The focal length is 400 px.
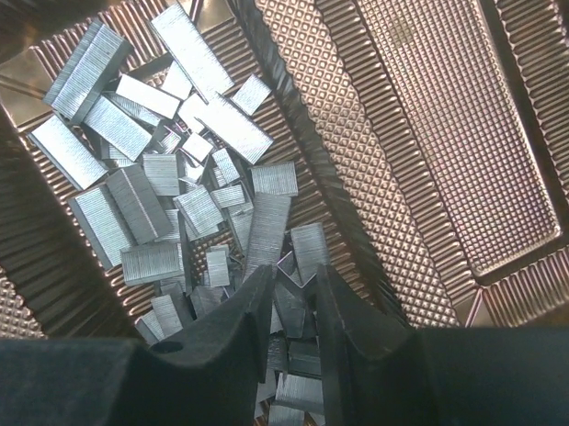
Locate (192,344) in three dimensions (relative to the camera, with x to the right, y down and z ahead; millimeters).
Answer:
(-18, 25, 77)

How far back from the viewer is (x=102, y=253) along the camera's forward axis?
0.490 feet

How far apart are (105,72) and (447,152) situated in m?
0.131

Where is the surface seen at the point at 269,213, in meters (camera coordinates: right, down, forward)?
(-0.005, 0.000, 0.149)

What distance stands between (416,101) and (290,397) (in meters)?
0.129

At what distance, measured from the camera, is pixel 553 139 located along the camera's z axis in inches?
6.16

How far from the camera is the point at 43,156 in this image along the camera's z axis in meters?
0.147

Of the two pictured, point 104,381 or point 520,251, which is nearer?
point 104,381

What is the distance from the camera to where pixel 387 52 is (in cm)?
15.1

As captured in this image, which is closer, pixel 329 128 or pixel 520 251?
pixel 329 128

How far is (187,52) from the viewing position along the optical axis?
141mm

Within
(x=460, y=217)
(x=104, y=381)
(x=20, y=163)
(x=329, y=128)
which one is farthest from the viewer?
(x=460, y=217)

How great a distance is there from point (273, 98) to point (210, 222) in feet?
0.167

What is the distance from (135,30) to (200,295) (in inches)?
3.88

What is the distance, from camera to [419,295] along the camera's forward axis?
0.116m

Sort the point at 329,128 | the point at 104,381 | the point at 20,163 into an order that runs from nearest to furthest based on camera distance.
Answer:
the point at 104,381 → the point at 329,128 → the point at 20,163

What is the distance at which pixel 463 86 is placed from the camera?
0.154 m

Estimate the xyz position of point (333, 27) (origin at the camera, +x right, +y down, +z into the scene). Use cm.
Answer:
(1.8, -7.0, 14.8)

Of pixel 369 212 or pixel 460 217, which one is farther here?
pixel 460 217

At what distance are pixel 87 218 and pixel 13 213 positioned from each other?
0.026 metres

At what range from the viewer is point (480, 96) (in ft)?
0.507

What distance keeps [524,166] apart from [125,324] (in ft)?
0.556

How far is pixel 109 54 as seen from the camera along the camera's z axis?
0.139 metres
